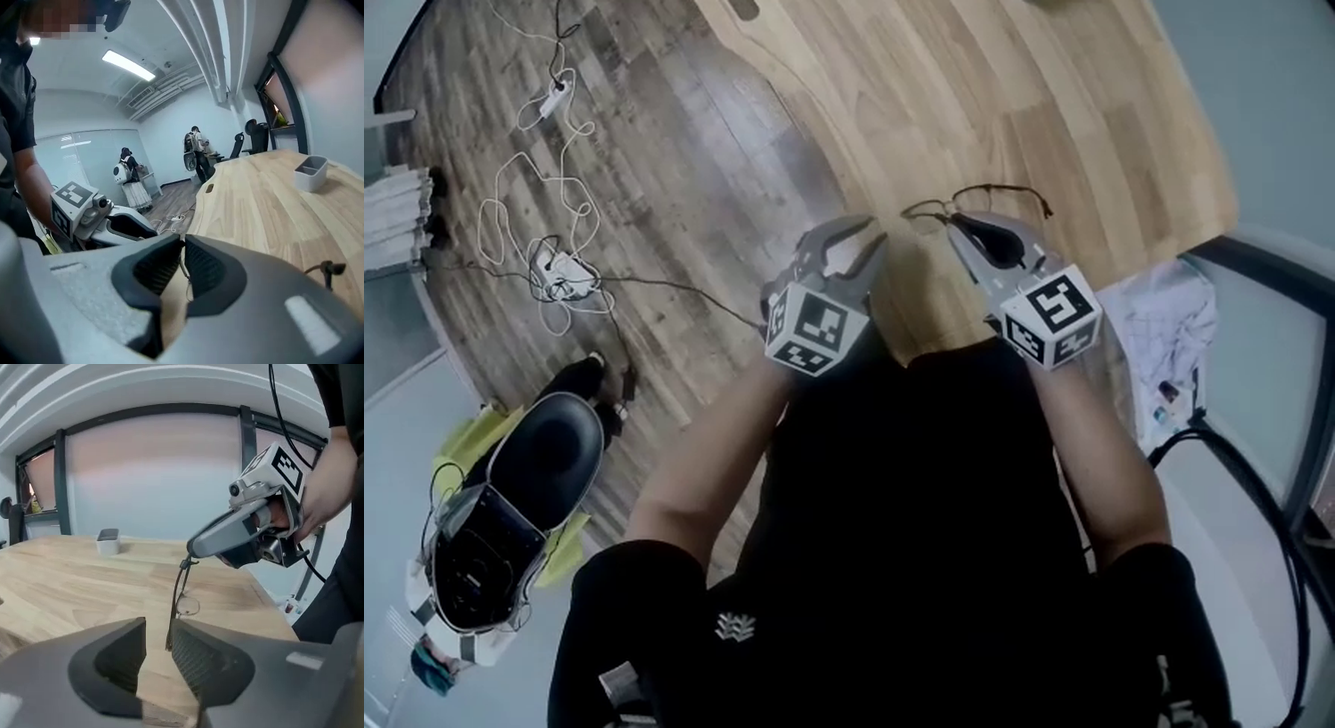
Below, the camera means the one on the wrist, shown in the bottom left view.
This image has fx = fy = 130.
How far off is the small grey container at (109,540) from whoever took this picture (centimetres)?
52.8 centimetres
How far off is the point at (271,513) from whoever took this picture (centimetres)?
15.2 centimetres
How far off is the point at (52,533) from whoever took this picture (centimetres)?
120.4 centimetres
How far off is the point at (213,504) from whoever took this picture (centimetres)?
111.6 centimetres
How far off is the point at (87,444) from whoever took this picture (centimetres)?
93.5 centimetres
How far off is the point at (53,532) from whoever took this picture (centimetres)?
120.3 centimetres
